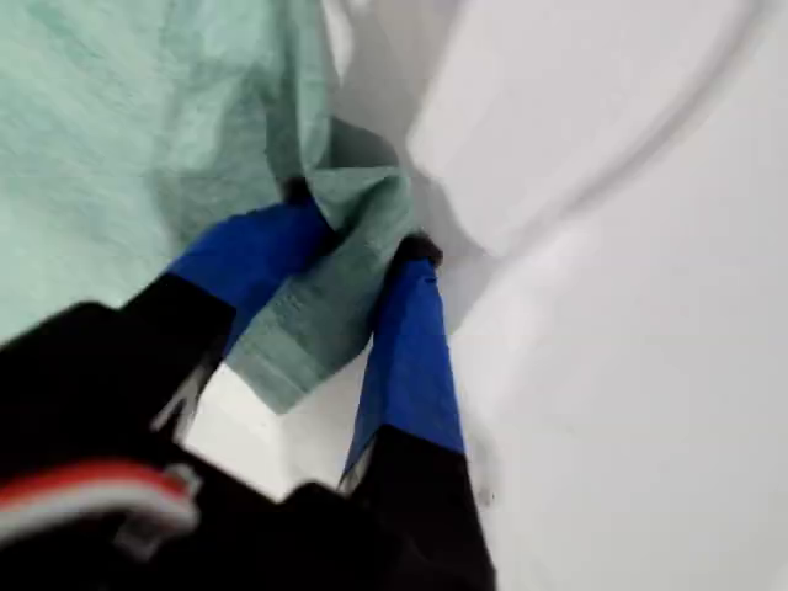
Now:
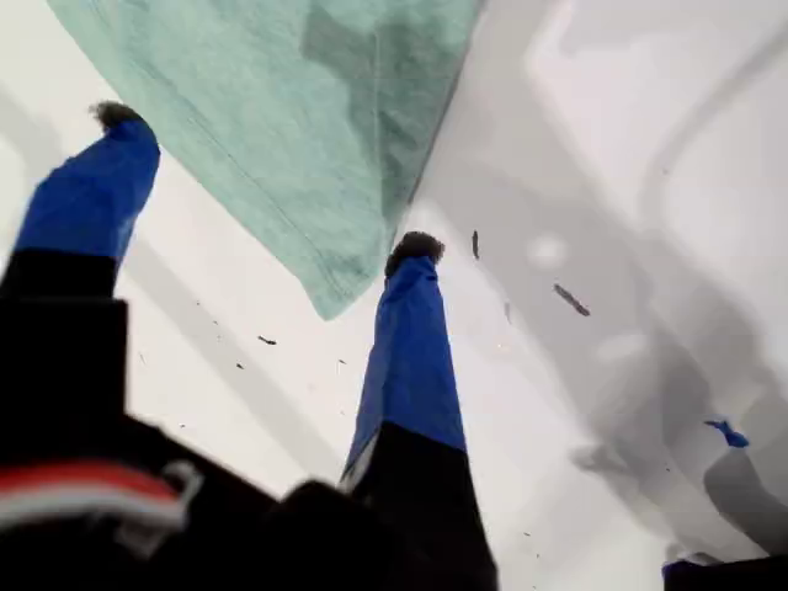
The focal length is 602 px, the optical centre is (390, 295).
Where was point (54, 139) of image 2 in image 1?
out of view
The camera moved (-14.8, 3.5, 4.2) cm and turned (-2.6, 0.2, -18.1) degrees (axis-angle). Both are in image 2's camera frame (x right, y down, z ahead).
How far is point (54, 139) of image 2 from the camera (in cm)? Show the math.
In image 1: out of view, so can't triangulate
Depth ≈ 31.4 cm
